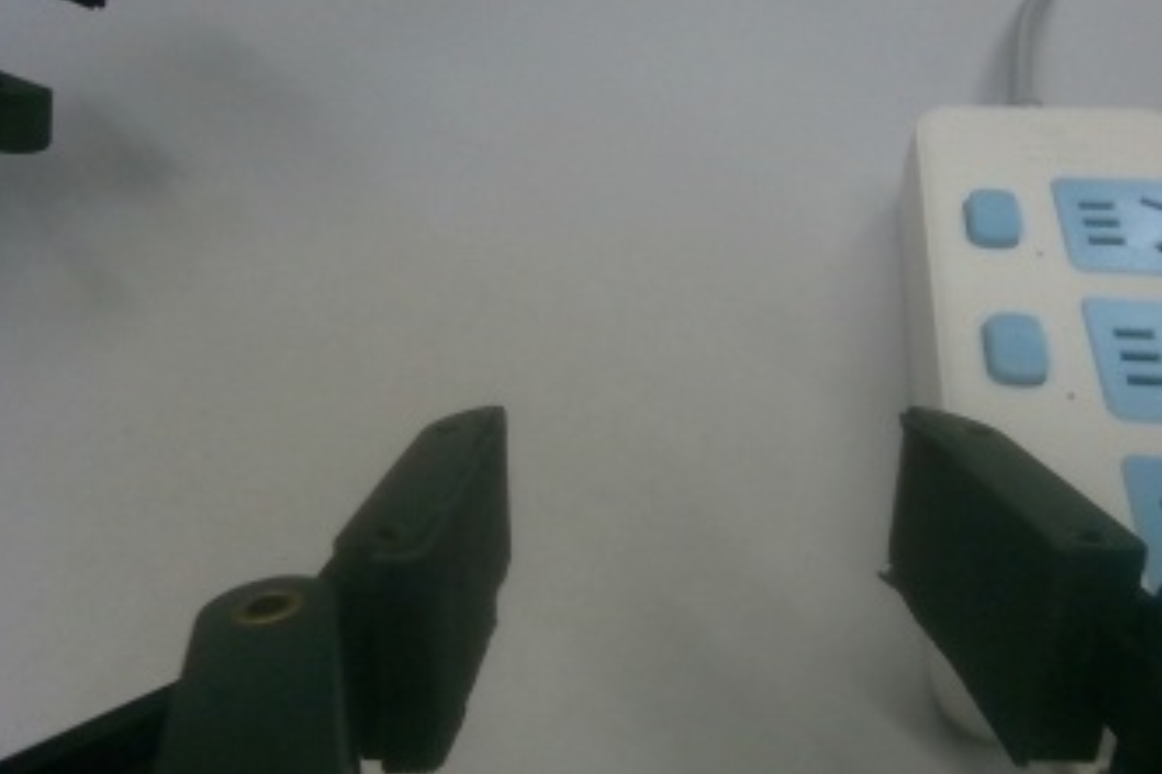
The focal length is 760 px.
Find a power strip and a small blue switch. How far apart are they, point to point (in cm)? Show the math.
Power strip: at (1097, 341), depth ≈ 16.1 cm
Small blue switch: at (1016, 348), depth ≈ 16.0 cm
Difference in the image plane ≈ 1.8 cm
Depth difference = 16.1 - 16.0 = 0.1 cm
Distance = √(difference in the image plane² + depth difference²) = √(1.8² + 0.1²) = 1.8 cm
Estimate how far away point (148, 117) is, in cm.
29.9
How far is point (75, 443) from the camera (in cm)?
20.7
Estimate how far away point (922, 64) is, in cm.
27.7
